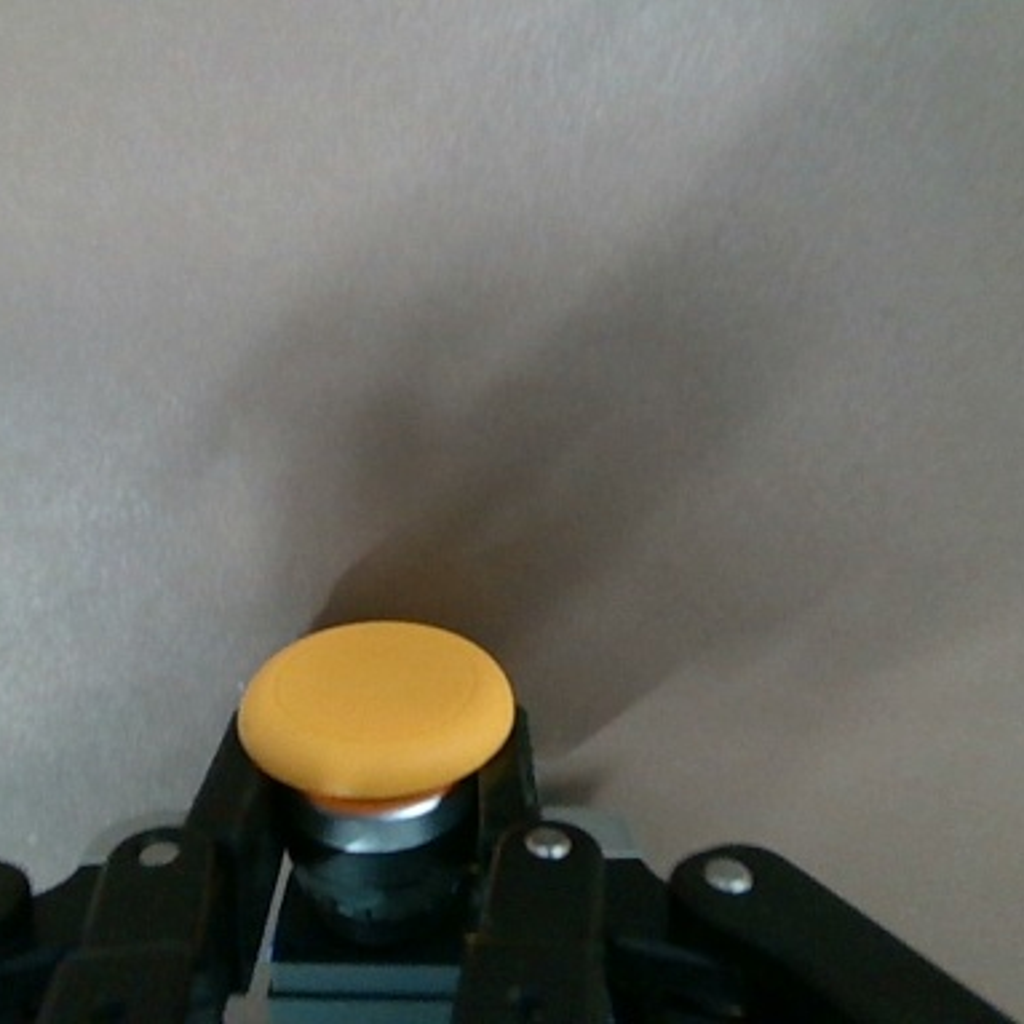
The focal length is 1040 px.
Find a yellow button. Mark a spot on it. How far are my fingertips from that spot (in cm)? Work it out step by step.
Where the fingertips would meet: at (379, 763), depth ≈ 16.4 cm
Yellow button: at (367, 709), depth ≈ 14.4 cm
Forward = object depth - fingertip depth = 14.4 - 16.4 = -2.0 cm
Right of the fingertips ≈ 0.0 cm
Down from the fingertips ≈ -1.5 cm
Total distance = sqrt(forward^2 + right^2 + down^2) = sqrt((-2.0)^2 + 0.0^2 + (-1.5)^2) = 2.5 cm
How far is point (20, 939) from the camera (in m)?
0.108
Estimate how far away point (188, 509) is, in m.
0.164
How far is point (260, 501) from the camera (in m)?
0.163
